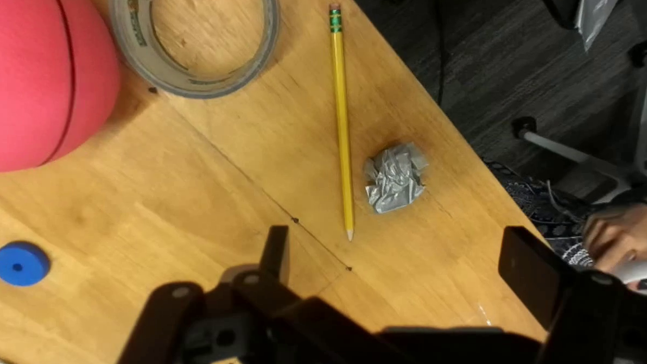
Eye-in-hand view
the point at 583,83 or the point at 309,322 nearer camera: the point at 309,322
the point at 558,74 camera distance: 124.5 cm
farther item, the point at 231,24 vs the point at 110,278: the point at 110,278
the point at 354,56 distance from viewpoint: 28.5 cm
depth of the point at 58,69: 19.8 cm
